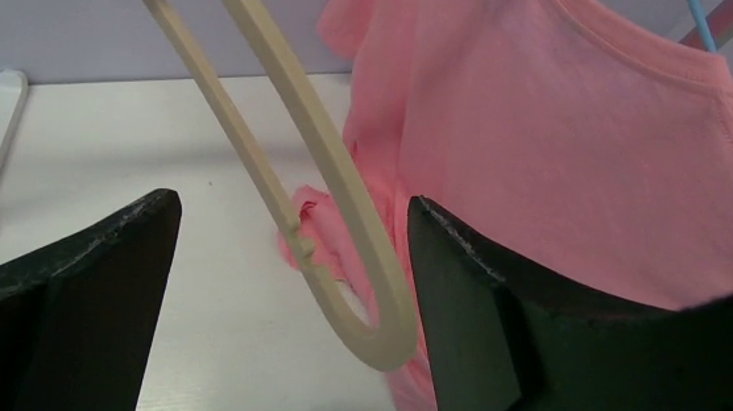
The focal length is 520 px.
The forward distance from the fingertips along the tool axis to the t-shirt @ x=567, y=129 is 13.3 centimetres.
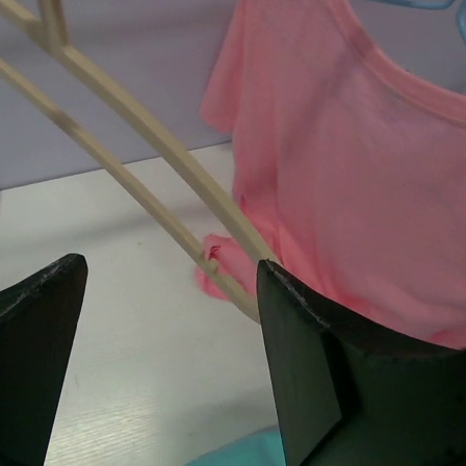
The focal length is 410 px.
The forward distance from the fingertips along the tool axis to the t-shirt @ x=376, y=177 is 18.2 centimetres.
